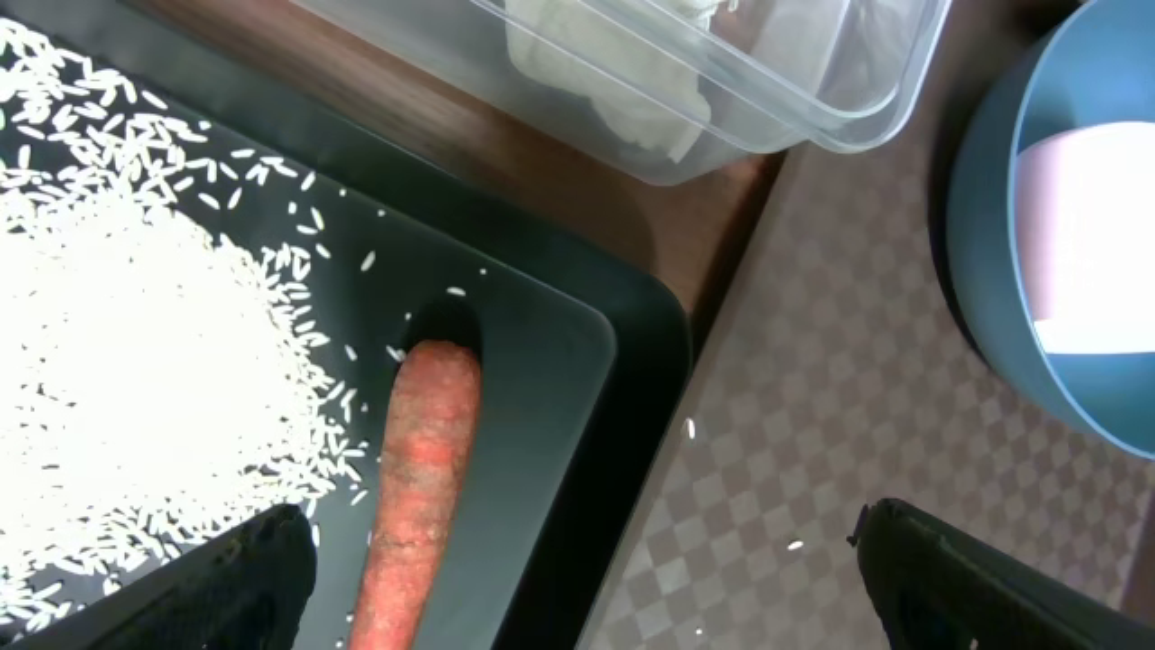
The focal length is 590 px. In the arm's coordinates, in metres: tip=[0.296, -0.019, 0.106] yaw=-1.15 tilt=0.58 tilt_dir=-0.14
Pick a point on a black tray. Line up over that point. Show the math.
Black tray: at (580, 318)
Spot straight below the gripper: (480, 441)
Error right in the image ≈ 0.039 m
Error up in the image ≈ 0.041 m
Image right, in the arm's axes = (cos(yaw), sin(yaw)) = (cos(-1.15), sin(-1.15)) = (0.408, -0.913)
Image up, in the arm's axes = (-sin(yaw), cos(yaw)) = (0.913, 0.408)
Move = error right × image right + error up × image up = 0.039 × (0.408, -0.913) + 0.041 × (0.913, 0.408) = (0.053, -0.019) m
Target = tip + move = (0.296, -0.019) + (0.053, -0.019) = (0.349, -0.038) m
Length of the move = √(0.053² + (-0.019)²) = 0.056 m
Lined up to begin with (within 0.02 m)? 0.056 ≥ 0.02, so no
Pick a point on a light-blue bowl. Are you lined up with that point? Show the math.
Light-blue bowl: at (1080, 83)
Spot straight below the gripper: (480, 441)
Error right in the image ≈ 0.289 m
Error up in the image ≈ 0.159 m
Image right, in the arm's axes = (cos(yaw), sin(yaw)) = (cos(-1.15), sin(-1.15)) = (0.408, -0.913)
Image up, in the arm's axes = (-sin(yaw), cos(yaw)) = (0.913, 0.408)
Move = error right × image right + error up × image up = 0.289 × (0.408, -0.913) + 0.159 × (0.913, 0.408) = (0.263, -0.199) m
Target = tip + move = (0.296, -0.019) + (0.263, -0.199) = (0.559, -0.218) m
Length of the move = √(0.263² + (-0.199)²) = 0.330 m
Lined up (within 0.02 m)? 0.330 ≥ 0.02, so no
